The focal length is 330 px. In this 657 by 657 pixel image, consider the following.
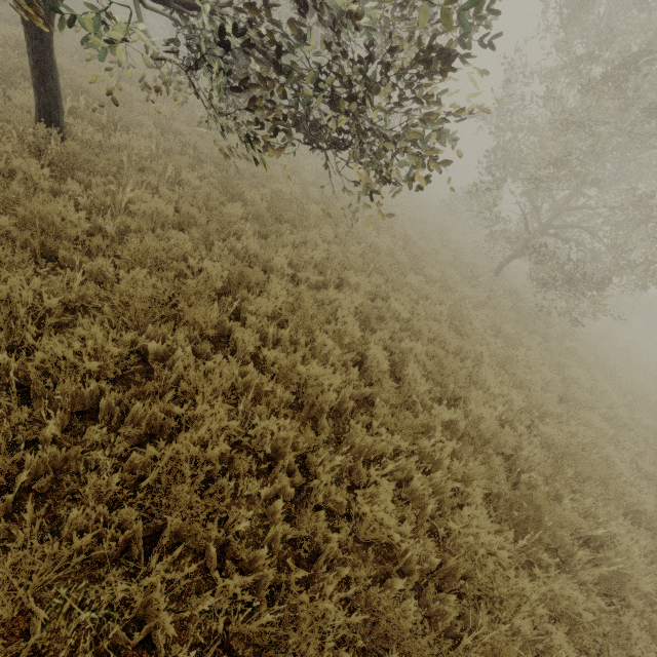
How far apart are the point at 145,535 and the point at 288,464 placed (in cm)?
135

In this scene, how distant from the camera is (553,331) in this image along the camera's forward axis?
38.5ft

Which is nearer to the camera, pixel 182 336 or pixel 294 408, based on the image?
pixel 182 336

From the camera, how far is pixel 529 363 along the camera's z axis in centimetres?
821

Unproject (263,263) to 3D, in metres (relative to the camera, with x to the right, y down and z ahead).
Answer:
(-1.26, -1.26, 6.36)

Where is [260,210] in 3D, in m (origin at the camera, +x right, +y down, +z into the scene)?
(-1.54, -2.66, 7.42)

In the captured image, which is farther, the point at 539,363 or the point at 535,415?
the point at 539,363

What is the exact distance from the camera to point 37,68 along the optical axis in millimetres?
5047

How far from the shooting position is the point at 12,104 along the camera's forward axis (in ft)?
20.9

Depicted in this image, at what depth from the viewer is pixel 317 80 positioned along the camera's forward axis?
4.18 metres

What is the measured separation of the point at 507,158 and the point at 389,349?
11724mm

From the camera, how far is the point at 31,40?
478 centimetres

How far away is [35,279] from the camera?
9.65ft

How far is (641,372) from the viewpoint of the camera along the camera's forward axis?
1302 cm

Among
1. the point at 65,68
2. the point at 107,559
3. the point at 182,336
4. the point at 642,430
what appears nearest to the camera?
the point at 107,559

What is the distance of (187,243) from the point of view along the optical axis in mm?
5074

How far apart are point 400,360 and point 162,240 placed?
4.36 m

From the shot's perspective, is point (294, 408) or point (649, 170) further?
point (649, 170)

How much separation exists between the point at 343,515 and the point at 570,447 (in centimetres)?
447

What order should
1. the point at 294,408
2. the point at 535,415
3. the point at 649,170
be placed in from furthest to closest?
the point at 649,170 → the point at 535,415 → the point at 294,408

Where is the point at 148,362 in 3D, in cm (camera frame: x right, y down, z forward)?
(-204, 39, 371)

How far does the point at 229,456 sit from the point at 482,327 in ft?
24.5

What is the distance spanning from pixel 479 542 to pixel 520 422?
3.67m
